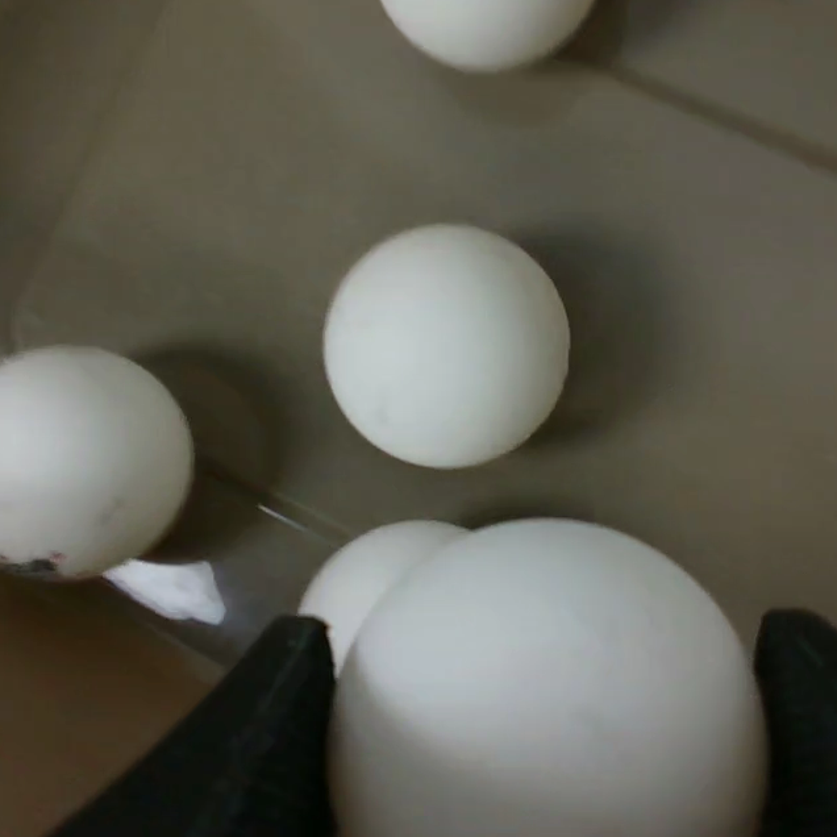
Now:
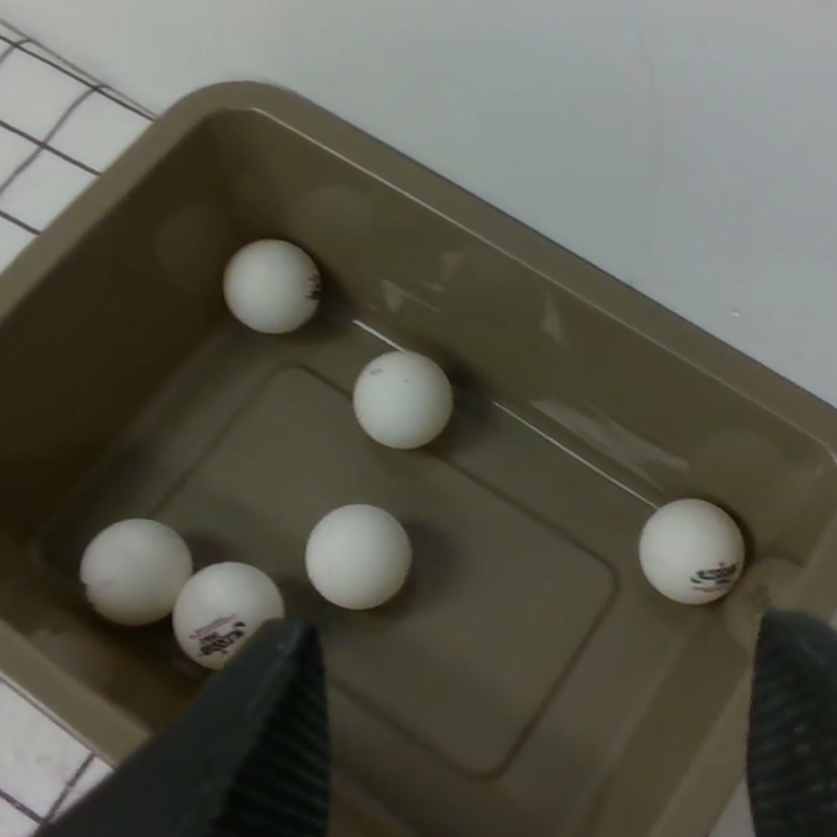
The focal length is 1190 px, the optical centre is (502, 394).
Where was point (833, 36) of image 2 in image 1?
out of view
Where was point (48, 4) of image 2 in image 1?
out of view
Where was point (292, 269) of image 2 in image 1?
out of view
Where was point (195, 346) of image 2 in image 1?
out of view
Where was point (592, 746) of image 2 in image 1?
out of view
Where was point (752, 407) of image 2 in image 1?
out of view
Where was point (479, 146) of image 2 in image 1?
out of view
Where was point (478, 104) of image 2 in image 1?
out of view
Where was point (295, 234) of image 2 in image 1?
out of view
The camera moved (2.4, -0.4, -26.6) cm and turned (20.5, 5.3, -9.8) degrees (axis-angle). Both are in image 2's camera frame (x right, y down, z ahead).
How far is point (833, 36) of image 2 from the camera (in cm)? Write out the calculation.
In image 1: out of view, so can't triangulate
Estimated depth ≈ 27.7 cm
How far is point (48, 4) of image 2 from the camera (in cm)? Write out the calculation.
In image 1: out of view, so can't triangulate
Estimated depth ≈ 55.4 cm
